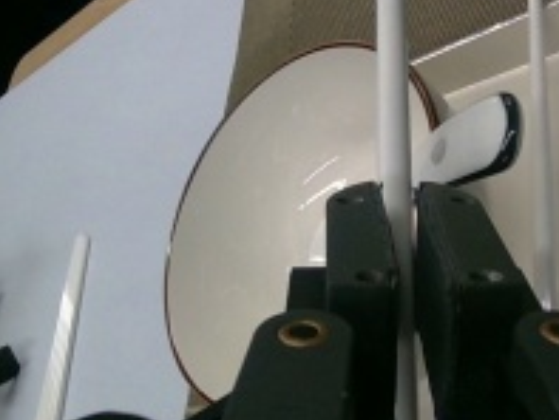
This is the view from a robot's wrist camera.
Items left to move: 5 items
[request] From the camera, how far is the spot at pixel 475,63? Tell me briefly.
[reply] Somewhere near 221mm.
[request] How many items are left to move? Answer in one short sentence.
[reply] There are 5 items left to move.
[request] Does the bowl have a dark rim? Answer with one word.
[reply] Yes
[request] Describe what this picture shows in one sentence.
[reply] A black gripper holds a thin white rod in front of a white bowl with a dark rim, with a white handle-like object beside the bowl and a pale surface to the left.
[request] What's the z-distance of the spot at pixel 483,395 from the camera? Tell me briefly.
[reply] Approximately 75mm.
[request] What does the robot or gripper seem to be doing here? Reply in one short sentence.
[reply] It seems to be handling a thin white stick over a bowl.
